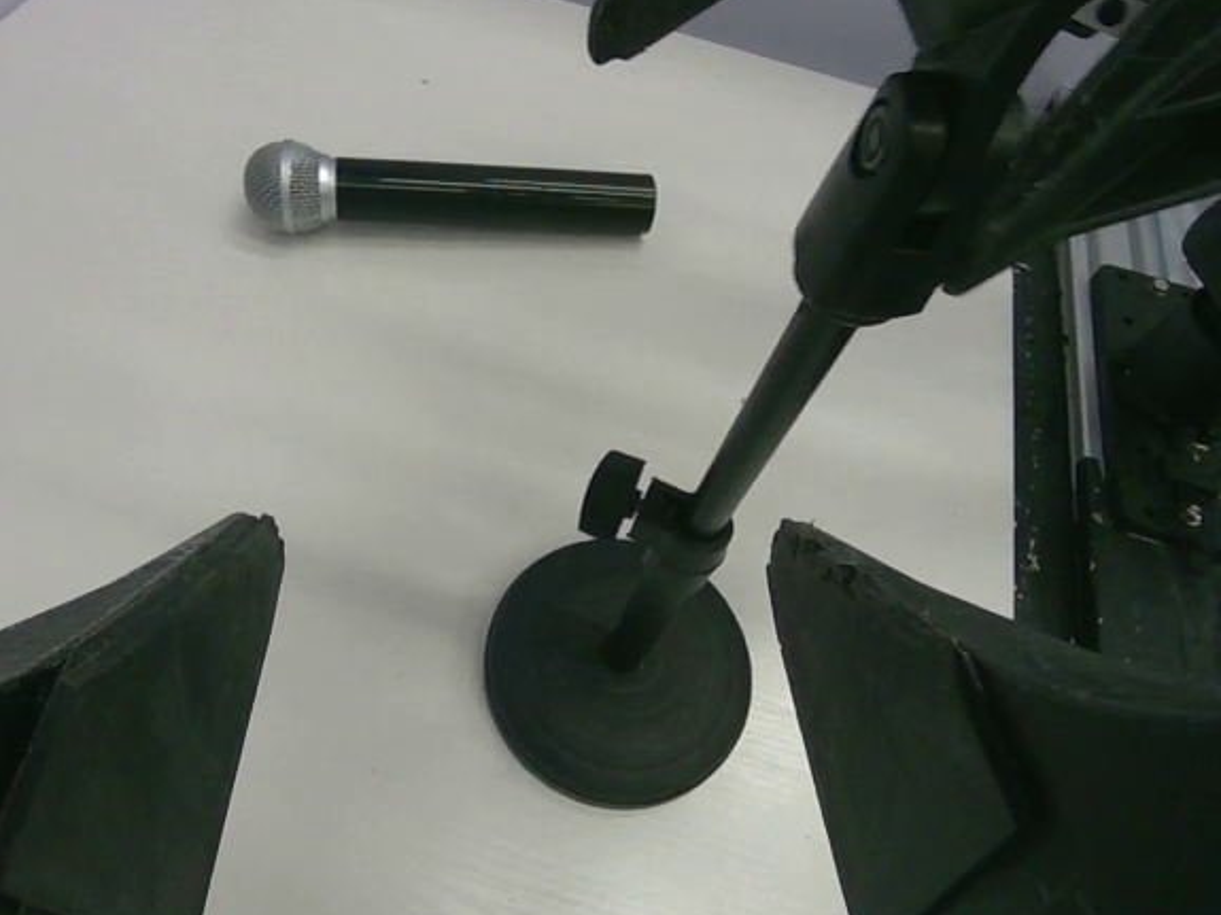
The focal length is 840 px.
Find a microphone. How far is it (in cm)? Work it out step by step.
Pixel: (302, 187)
Endpoints: (245, 186), (654, 189)
Apparent size = √((654 − 245)² + (189 − 186)²) = 409 px
Real size ≈ 23.0 cm
Depth = focal length × real size ÷ apparent size = 840 × 23.0 ÷ 409 = 47.2 cm
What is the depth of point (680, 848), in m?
0.325
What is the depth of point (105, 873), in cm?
8.8
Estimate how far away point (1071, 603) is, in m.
0.411
